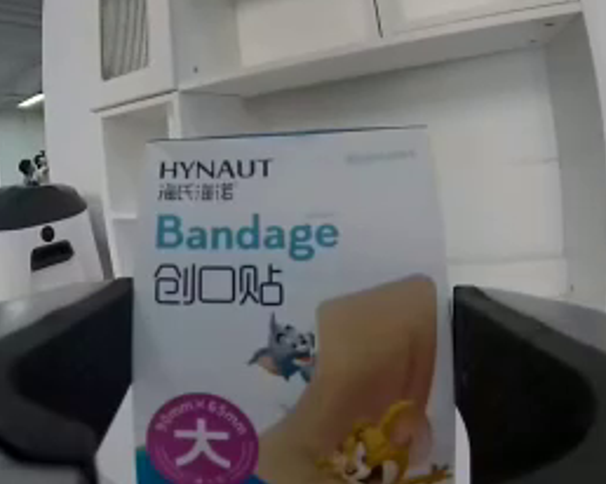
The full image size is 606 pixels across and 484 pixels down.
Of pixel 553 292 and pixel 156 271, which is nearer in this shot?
pixel 156 271

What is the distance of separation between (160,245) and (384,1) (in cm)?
51.1

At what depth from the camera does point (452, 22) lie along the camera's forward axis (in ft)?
1.322

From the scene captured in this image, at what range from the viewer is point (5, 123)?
16.515ft

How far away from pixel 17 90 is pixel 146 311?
6610 millimetres

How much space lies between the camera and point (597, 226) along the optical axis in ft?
1.516

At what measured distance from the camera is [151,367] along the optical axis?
8.5 cm

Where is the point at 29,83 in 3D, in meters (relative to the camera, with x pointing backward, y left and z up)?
(-4.164, 4.208, 2.088)

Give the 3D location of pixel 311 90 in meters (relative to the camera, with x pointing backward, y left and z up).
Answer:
(-0.795, -0.021, 0.360)

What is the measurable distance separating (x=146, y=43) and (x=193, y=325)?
2.408 ft

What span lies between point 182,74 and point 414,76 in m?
0.494

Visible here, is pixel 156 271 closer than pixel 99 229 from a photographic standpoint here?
Yes

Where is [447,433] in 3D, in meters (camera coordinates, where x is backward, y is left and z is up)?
(-0.084, -0.034, -0.048)

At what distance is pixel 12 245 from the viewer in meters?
0.953

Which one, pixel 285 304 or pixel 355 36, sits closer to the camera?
pixel 285 304

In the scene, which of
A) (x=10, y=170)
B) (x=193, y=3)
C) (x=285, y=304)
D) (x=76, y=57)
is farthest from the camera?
(x=10, y=170)

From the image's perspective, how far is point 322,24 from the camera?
2.252 feet

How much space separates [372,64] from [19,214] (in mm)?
1144

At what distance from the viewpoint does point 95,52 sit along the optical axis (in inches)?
26.82

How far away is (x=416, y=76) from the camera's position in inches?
26.64

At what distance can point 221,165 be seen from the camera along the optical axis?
87mm

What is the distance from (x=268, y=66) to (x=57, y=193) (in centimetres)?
101.7

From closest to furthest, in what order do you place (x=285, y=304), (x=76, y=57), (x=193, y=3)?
(x=285, y=304)
(x=193, y=3)
(x=76, y=57)
